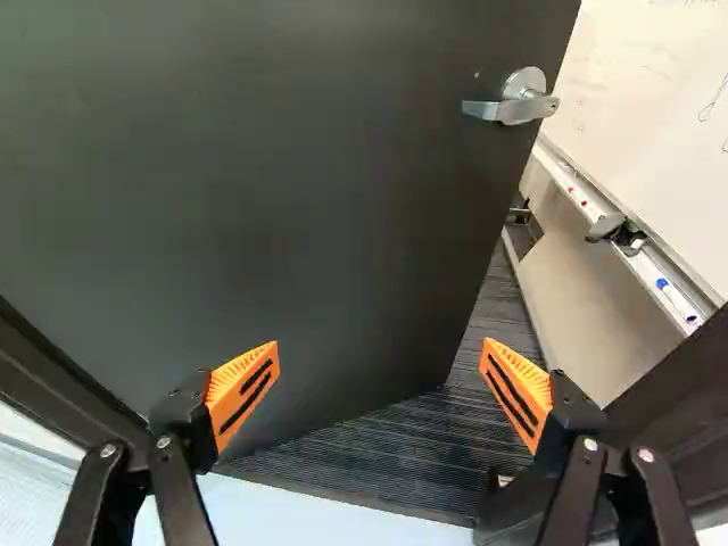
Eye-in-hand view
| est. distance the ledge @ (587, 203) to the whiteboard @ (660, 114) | 28 centimetres. |
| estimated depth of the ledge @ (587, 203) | 88 centimetres. |
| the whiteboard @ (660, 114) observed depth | 65 centimetres. |
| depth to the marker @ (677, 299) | 55 centimetres. |
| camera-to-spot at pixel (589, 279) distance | 106 centimetres. |
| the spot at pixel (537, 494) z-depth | 52 centimetres. |
